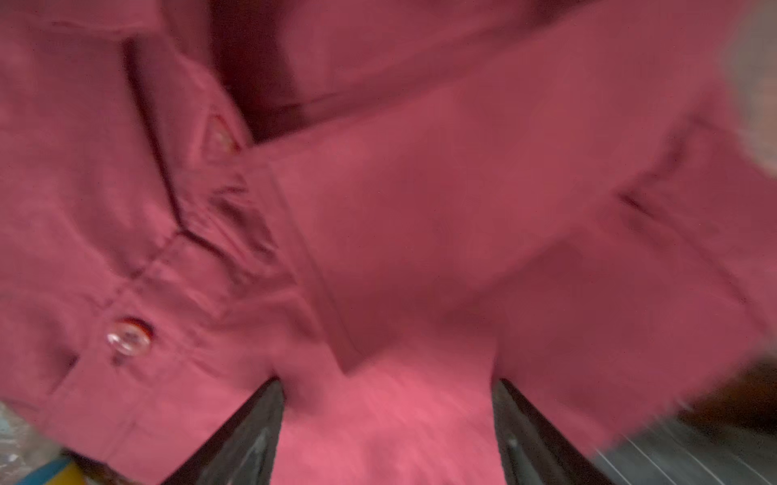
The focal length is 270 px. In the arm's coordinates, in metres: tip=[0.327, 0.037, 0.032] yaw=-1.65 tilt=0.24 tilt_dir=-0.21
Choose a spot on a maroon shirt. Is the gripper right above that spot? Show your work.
Maroon shirt: pixel (567, 182)
Spot straight below the gripper: (384, 399)
Offset right in the picture ≈ 0.049 m
Offset up in the picture ≈ 0.068 m
Picture right, in the arm's axes = (cos(yaw), sin(yaw)) = (cos(-1.65), sin(-1.65)) = (-0.079, -0.997)
Picture up, in the arm's axes = (-sin(yaw), cos(yaw)) = (0.997, -0.079)
Move = offset right × picture right + offset up × picture up = 0.049 × (-0.079, -0.997) + 0.068 × (0.997, -0.079) = (0.064, -0.054) m
Target = tip + move = (0.327, 0.037) + (0.064, -0.054) = (0.391, -0.017) m
Length of the move = √(0.064² + (-0.054)²) = 0.084 m
Lined up (within 0.02 m)? 0.084 ≥ 0.02, so no
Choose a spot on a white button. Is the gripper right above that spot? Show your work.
White button: pixel (130, 334)
Spot straight below the gripper: (384, 399)
Offset right in the picture ≈ -0.081 m
Offset up in the picture ≈ 0.024 m
Picture right, in the arm's axes = (cos(yaw), sin(yaw)) = (cos(-1.65), sin(-1.65)) = (-0.079, -0.997)
Picture up, in the arm's axes = (-sin(yaw), cos(yaw)) = (0.997, -0.079)
Move = offset right × picture right + offset up × picture up = -0.081 × (-0.079, -0.997) + 0.024 × (0.997, -0.079) = (0.030, 0.079) m
Target = tip + move = (0.327, 0.037) + (0.030, 0.079) = (0.357, 0.116) m
Length of the move = √(0.030² + 0.079²) = 0.085 m
Lined up (within 0.02 m)? 0.085 ≥ 0.02, so no
